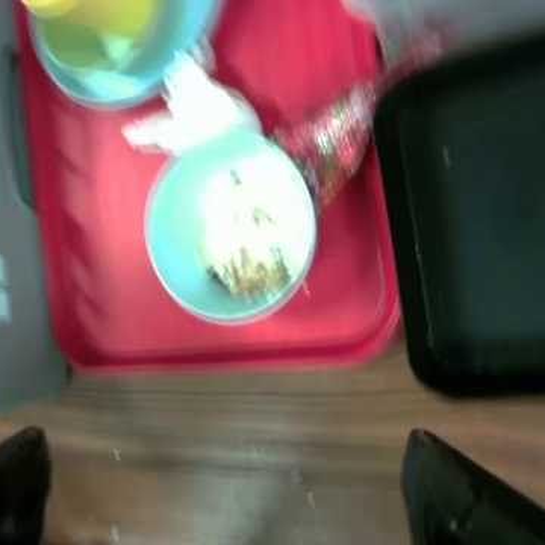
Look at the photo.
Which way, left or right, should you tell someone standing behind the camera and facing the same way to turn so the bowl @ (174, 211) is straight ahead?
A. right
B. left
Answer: B. left
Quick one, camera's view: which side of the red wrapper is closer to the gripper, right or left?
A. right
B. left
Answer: B. left
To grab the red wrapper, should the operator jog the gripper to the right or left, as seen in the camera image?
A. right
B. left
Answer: A. right
